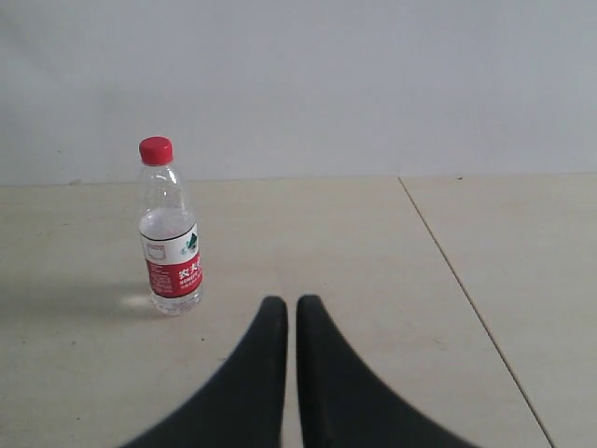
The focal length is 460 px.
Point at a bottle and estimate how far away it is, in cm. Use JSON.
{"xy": [170, 229], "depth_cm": 51.6}
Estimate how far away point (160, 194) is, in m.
0.500
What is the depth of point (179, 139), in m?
0.799
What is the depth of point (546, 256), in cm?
72.0
